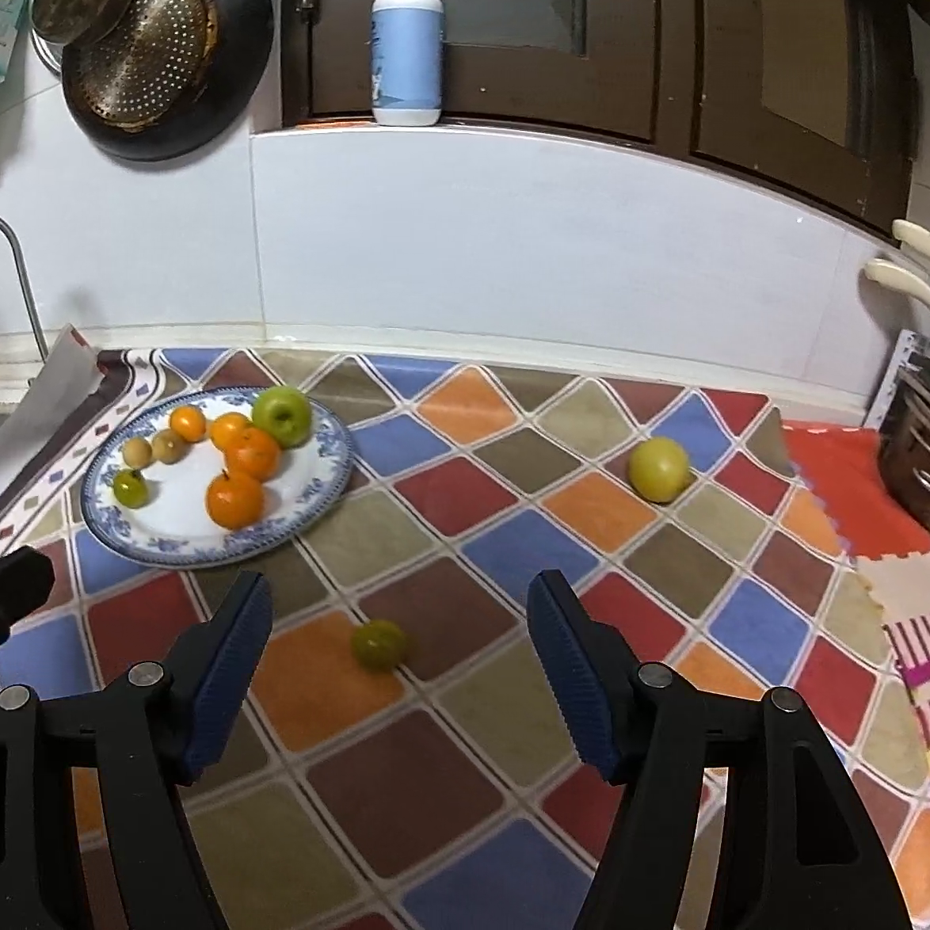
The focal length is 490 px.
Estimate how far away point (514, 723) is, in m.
0.210
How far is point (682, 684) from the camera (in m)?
0.068
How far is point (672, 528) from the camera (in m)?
0.319
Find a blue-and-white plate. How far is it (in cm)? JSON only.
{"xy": [170, 531], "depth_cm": 30.7}
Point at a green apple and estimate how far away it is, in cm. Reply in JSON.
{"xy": [280, 409], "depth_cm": 36.6}
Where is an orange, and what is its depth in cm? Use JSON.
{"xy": [236, 499], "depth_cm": 29.8}
